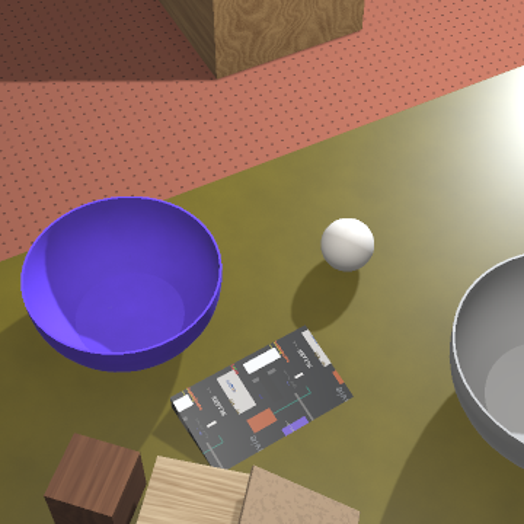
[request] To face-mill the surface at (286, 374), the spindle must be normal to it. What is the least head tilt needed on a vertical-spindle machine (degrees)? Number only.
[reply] 12
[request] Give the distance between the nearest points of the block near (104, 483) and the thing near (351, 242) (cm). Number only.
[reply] 21
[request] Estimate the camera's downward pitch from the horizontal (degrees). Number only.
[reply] 52
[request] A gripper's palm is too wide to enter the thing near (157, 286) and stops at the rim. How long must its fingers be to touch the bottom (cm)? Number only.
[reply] 5
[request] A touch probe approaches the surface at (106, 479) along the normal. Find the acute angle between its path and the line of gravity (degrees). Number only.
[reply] 0
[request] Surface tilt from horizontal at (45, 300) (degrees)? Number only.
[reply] 57
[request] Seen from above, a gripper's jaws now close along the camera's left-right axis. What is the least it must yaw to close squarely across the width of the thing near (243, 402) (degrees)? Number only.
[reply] 57
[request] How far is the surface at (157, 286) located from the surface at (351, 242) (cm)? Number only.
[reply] 15
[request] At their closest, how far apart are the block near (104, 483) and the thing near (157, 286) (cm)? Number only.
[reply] 5
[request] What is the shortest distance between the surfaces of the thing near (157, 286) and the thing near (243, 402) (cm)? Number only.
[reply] 2
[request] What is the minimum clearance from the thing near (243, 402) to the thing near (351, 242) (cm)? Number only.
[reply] 6
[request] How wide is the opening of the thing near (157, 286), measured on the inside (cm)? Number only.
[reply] 13
